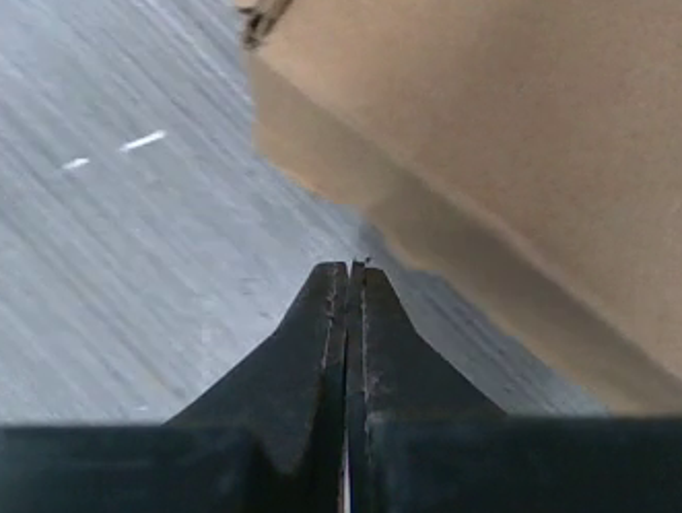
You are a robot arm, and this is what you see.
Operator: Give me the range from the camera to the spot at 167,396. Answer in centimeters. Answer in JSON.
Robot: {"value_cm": 18.9}
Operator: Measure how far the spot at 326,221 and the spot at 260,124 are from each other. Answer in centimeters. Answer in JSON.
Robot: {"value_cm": 2.8}
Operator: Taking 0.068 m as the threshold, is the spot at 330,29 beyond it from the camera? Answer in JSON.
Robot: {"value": true}
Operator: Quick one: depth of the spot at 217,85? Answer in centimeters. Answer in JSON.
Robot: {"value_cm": 17.3}
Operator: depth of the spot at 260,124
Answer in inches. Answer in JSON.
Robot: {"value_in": 6.2}
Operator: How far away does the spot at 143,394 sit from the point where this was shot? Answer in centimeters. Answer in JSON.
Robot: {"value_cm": 19.0}
